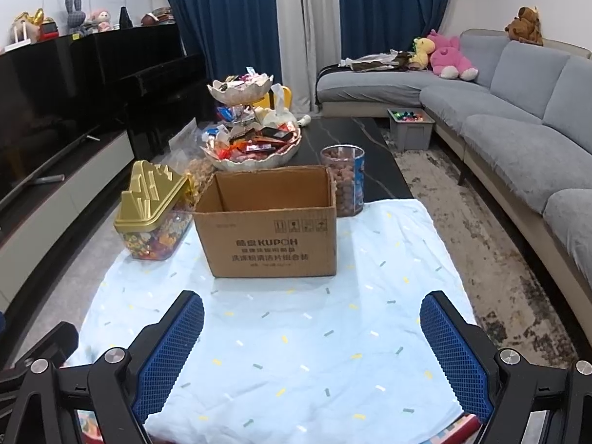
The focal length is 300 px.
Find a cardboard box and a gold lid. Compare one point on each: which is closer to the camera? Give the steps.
Cardboard box: at (268, 222), depth ~ 46.1 cm
Gold lid: at (157, 187), depth ~ 59.1 cm
Compare the depths: 46.1 < 59.1
Closer: cardboard box
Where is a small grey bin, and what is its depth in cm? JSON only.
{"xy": [409, 136], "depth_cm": 185.1}
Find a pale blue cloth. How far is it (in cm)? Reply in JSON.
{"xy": [320, 365], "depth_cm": 38.5}
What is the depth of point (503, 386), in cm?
6.3
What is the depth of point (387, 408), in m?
0.318
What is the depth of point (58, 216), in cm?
107.0
